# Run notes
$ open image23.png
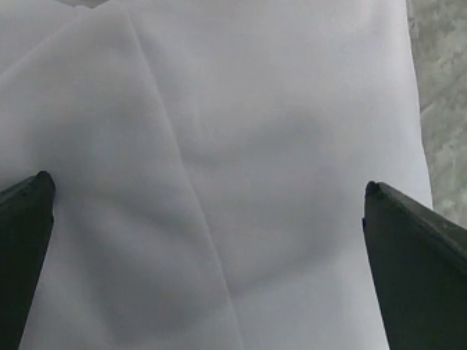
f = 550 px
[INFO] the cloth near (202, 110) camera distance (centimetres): 16.8
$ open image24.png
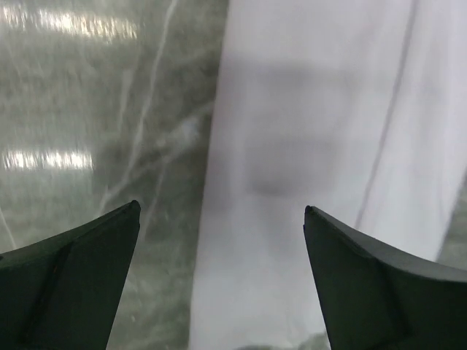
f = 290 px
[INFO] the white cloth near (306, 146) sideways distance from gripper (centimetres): 5.7 to the right
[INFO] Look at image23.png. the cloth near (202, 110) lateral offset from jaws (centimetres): 0.2 to the left
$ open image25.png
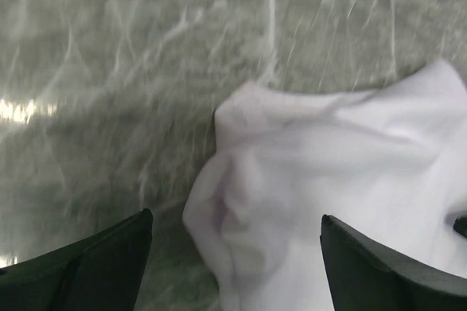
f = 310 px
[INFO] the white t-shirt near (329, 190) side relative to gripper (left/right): right
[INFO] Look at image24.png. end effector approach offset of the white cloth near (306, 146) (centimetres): 6.2
